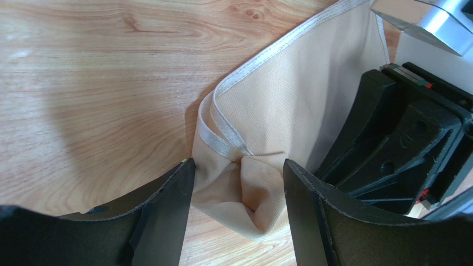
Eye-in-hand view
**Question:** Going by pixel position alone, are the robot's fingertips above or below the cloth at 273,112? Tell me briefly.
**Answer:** The robot's fingertips appear below the cloth at 273,112 in the image.

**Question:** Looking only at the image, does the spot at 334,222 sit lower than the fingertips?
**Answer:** Yes.

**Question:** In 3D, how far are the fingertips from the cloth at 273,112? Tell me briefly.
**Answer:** The gap from the gripper tips to the cloth at 273,112 is around 52 mm.

